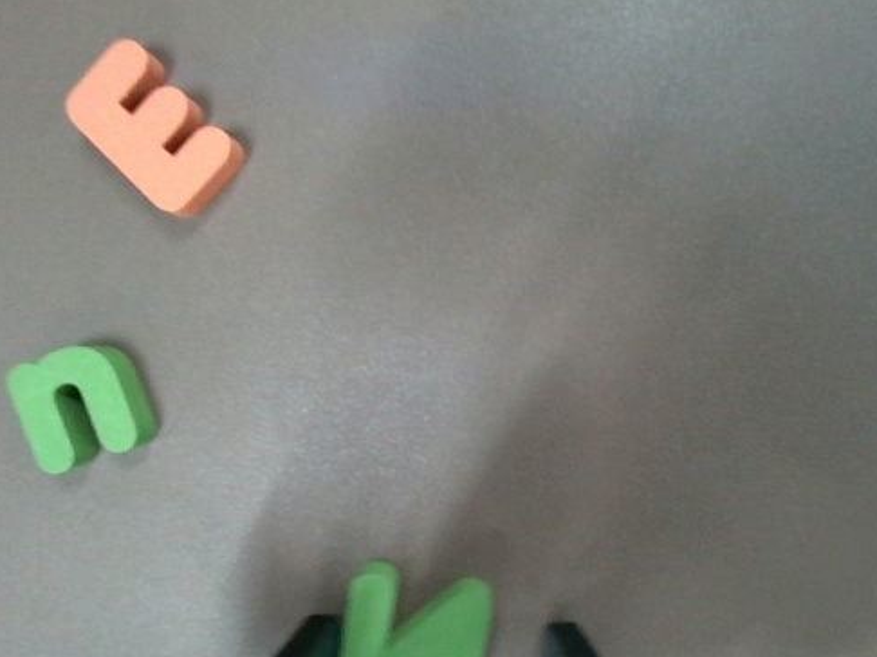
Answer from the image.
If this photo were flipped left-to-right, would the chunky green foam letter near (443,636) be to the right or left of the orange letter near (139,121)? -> left
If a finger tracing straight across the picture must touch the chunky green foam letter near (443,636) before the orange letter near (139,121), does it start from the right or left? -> right
